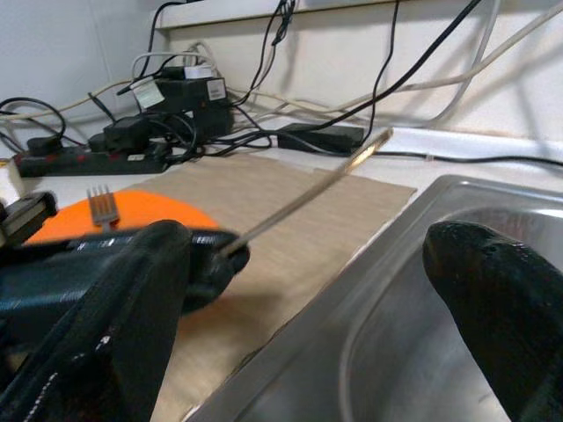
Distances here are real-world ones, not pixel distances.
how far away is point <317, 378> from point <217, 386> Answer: roughly 0.055 metres
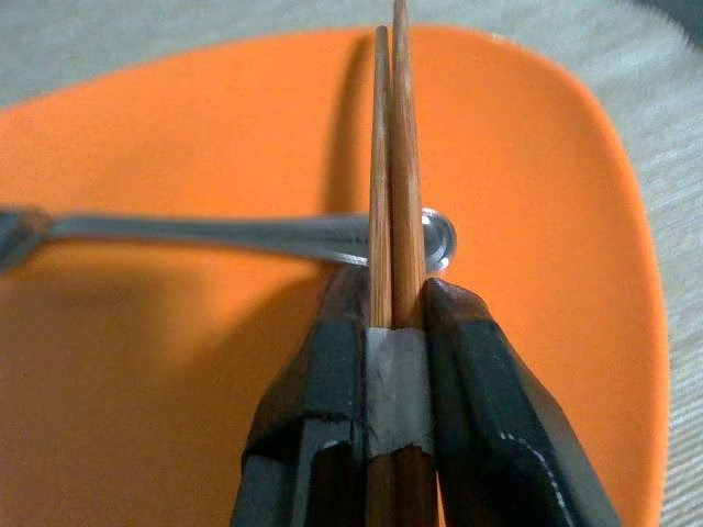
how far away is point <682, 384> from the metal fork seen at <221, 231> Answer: roughly 0.128 metres
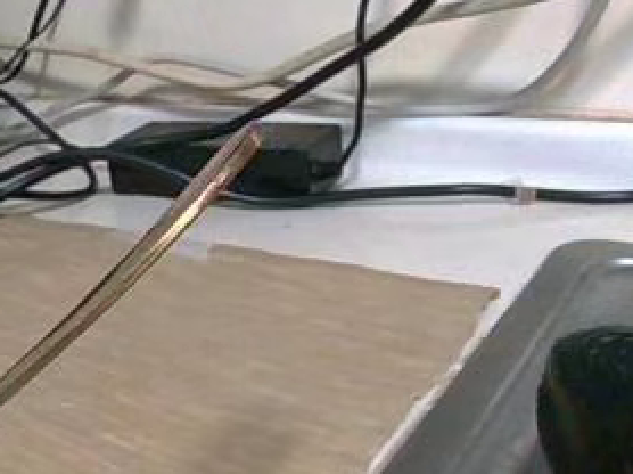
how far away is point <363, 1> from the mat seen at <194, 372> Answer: roughly 0.236 metres
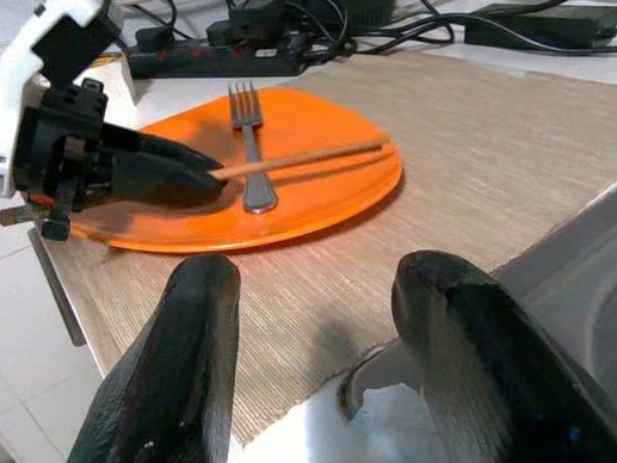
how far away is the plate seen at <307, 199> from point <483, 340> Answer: roughly 0.223 metres
